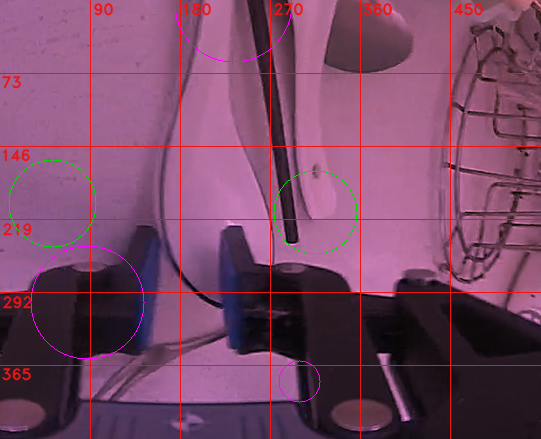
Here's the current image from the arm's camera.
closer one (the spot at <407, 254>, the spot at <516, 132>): spot at <407, 254>
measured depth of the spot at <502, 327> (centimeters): 8.7
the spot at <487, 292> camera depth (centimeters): 43.6
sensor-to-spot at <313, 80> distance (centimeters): 21.1
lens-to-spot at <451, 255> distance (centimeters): 35.9
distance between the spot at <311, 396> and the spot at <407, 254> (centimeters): 25.1
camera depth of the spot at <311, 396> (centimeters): 7.0
